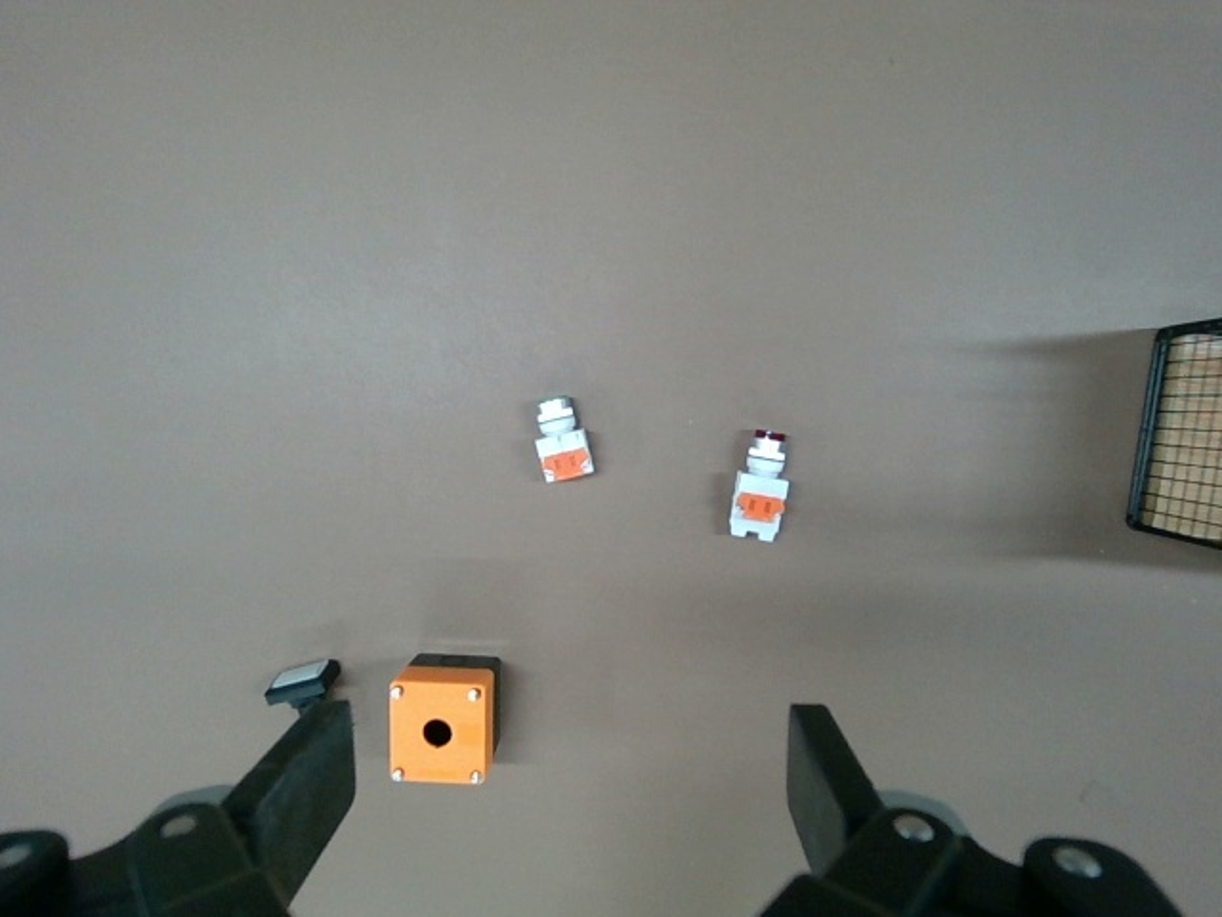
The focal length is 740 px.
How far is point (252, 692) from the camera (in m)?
0.611
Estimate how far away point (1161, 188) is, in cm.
55.7
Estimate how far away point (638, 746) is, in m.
0.607
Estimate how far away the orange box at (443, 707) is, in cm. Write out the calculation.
Actual size ≈ 9.2 cm
Endpoints: (440, 783), (446, 657)
Apparent size = √((446 − 440)² + (783 − 657)²) = 126 px
Depth = focal length × actual size / apparent size = 740 × 9.2 / 126 = 54.0 cm
